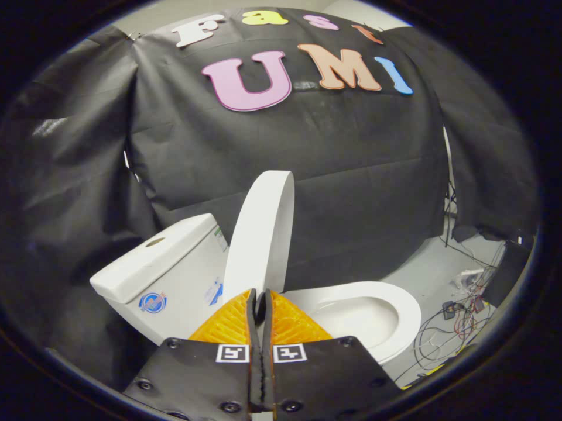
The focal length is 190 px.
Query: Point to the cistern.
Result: <165, 272>
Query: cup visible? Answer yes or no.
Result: No.
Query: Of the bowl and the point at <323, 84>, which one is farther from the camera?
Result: The point at <323, 84>.
